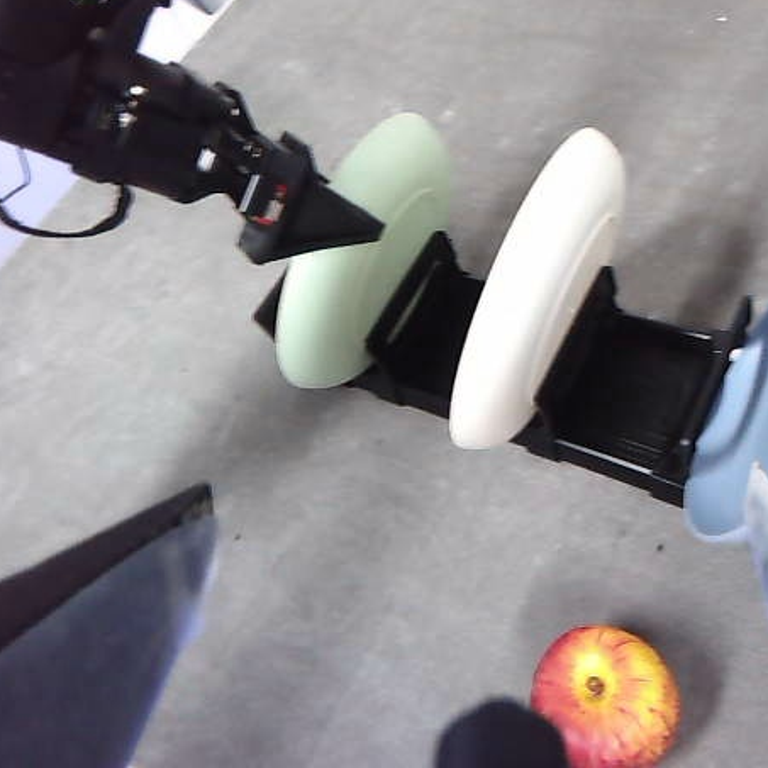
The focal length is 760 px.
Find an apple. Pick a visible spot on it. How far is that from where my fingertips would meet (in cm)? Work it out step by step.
Where the fingertips would meet: at (489, 506), depth ≈ 13.4 cm
Apple: at (606, 690), depth ≈ 37.0 cm
Ahead = object depth − fingertip depth = 37.0 − 13.4 = 23.6 cm
Right of the fingertips ≈ 5.6 cm
Down from the fingertips ≈ 13.4 cm
Distance = √(ahead² + right² + down²) = √(23.6² + 5.6² + 13.4²) = 27.7 cm
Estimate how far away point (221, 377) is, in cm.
64.5
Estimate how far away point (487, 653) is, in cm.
45.6
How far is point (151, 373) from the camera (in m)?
0.67
